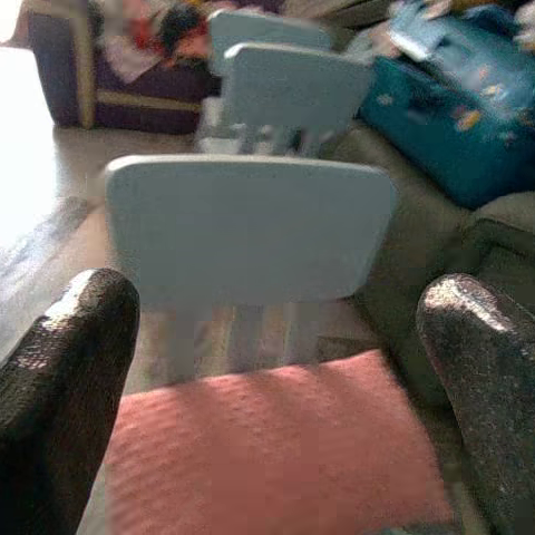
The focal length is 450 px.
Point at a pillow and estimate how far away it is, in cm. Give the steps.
Location: (269, 446)
Opposite edges: (107, 486), (427, 431)
Apparent span = sqrt((427 - 107)^2 + (486 - 431)^2) = 325 px
Actual span ≈ 42.5 cm
Depth = focal length * actual span / apparent span = 450 * 42.5 / 325 = 58.8 cm
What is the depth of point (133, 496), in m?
0.49
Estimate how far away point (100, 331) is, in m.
0.08
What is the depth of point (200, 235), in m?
0.53
